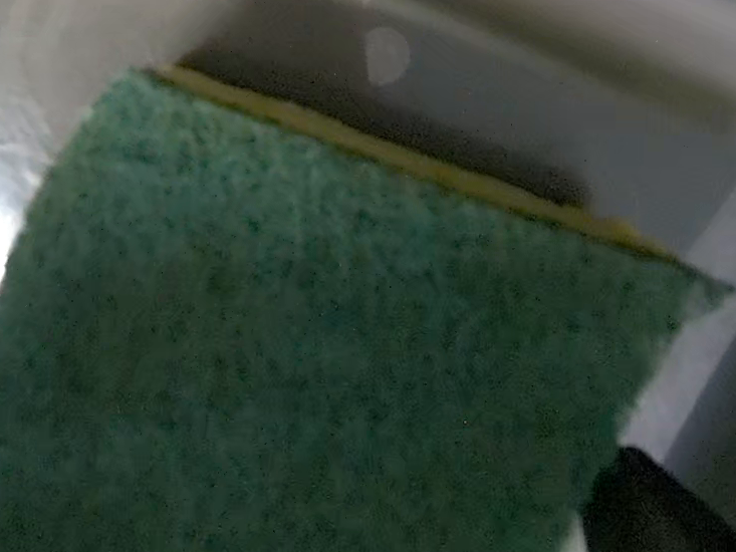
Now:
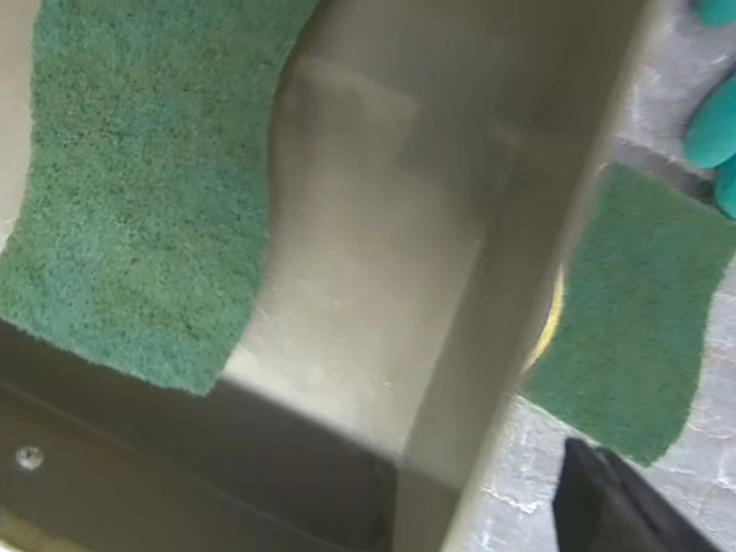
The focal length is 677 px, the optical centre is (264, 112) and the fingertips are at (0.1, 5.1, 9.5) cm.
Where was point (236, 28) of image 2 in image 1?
[483, 433]
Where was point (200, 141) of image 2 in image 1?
out of view
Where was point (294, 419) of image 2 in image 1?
out of view
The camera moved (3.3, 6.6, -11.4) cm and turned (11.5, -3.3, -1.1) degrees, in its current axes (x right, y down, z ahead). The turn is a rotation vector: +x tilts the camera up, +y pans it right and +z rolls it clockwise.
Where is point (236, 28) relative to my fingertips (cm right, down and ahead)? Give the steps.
Same point in image 1: (483, 433)
Lens distortion: small
Without the rotation = (483, 433) rotated by (-11.5, 3.3, 1.1) degrees = (551, 635)
Shift in y = 635 - 28 = 607 px
Pixels from centre = 635 - 112 = 523 px
Depth = (focal length * move down - pixels from centre * move ahead) / shift = (677 * 6.6 - 523 * (-11.4)) / 607 = (4468.2 - (-5962.2)) / 607 = 10430.4 / 607 = 17.2 cm
Right of the camera = (x - centre x) * depth / focal length = (236 - 264) * 17.2 / 677 = -0.7 cm
Down from the camera = (y - centre y) * depth / focal length = (28 - 112) * 17.2 / 677 = -2.1 cm
Offset = (right, down, depth) - fingertips = (-0.7, -2.1, 17.2) - (0.1, 5.1, 9.5) = (-0.8, -7.2, 7.7) cm
Between the fingers? no
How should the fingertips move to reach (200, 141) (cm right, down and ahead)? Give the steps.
Same point in image 1: out of view, so can't triangulate
Estimated depth ≈ 17.5 cm
Right of the camera = (x - centre x) * depth / focal length = (200 - 264) * 17.5 / 677 = -1.7 cm
Down from the camera = (y - centre y) * depth / focal length = (141 - 112) * 17.5 / 677 = 0.7 cm
Offset = (right, down, depth) - fingertips = (-1.7, 0.7, 17.5) - (0.1, 5.1, 9.5) = (-1.8, -4.4, 8.0) cm
Between the fingers? no
